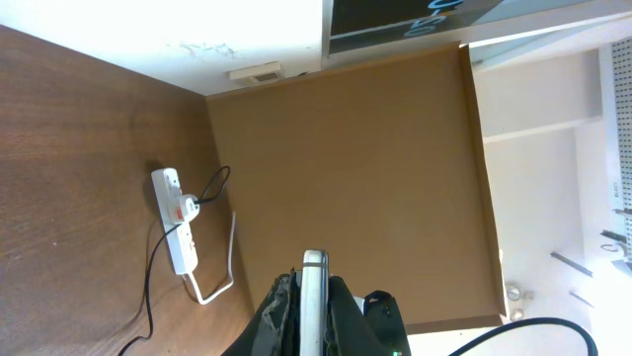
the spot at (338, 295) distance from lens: 79mm
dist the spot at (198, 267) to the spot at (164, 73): 416mm
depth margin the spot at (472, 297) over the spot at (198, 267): 276mm
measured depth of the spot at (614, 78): 1921mm
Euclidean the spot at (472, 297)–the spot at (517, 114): 1561mm
